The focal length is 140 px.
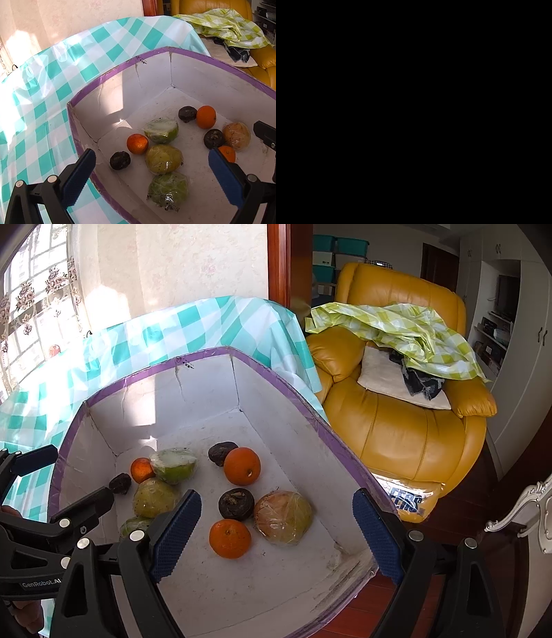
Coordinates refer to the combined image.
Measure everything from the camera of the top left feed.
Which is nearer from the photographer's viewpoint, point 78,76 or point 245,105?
point 245,105

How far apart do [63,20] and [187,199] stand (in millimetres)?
1077

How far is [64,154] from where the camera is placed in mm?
273

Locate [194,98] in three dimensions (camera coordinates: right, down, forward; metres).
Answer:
(0.134, -0.033, 0.310)

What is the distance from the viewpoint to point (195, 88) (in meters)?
0.29

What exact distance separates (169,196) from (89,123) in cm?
18.3

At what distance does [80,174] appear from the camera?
81 mm

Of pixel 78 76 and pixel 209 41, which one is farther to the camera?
pixel 209 41

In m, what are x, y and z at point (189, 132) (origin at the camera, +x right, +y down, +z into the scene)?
(0.100, 0.040, 0.256)

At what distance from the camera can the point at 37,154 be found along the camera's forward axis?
285 millimetres

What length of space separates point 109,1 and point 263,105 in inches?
31.37

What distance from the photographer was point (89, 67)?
448 mm

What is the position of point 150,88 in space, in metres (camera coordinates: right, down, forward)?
(0.028, -0.054, 0.316)

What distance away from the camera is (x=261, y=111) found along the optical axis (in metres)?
0.17

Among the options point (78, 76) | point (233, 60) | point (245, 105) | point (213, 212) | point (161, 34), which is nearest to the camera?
point (213, 212)

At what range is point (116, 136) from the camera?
280 mm

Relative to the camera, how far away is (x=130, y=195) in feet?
0.57

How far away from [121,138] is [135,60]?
15.8cm

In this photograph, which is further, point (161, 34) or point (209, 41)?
point (209, 41)

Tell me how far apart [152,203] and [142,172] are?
0.192ft

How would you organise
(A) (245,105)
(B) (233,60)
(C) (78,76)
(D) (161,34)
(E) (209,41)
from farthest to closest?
(E) (209,41)
(B) (233,60)
(C) (78,76)
(D) (161,34)
(A) (245,105)

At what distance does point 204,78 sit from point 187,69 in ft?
0.15

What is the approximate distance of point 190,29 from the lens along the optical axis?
0.857 ft
